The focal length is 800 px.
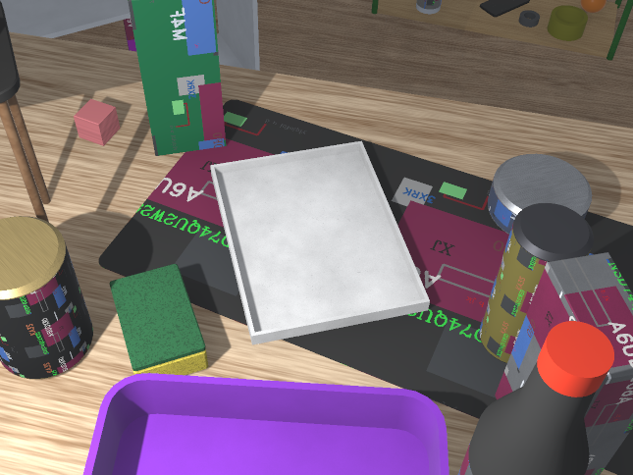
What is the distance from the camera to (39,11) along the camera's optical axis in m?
1.736

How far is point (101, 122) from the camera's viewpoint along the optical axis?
2.476 feet

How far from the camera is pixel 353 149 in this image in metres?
0.769

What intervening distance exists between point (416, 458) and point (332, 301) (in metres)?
0.148

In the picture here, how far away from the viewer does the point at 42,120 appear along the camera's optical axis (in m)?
0.795

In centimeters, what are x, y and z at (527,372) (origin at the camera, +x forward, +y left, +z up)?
(53.7, -14.1, -9.0)

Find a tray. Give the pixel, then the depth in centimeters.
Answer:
[314, 242], 69.5 centimeters

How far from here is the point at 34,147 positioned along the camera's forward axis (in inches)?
30.30

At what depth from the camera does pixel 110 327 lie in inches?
25.08

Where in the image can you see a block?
(96,122)

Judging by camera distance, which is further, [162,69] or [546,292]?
[162,69]

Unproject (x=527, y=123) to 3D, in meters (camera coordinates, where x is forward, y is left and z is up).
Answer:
(0.809, -0.211, 0.114)

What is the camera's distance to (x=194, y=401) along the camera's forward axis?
1.865 feet

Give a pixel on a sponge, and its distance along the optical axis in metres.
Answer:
(159, 323), 0.602 metres

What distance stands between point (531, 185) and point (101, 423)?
0.409m

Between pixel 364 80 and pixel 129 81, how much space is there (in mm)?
1319

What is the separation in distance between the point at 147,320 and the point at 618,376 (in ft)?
1.104

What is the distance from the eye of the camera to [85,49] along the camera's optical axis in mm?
872
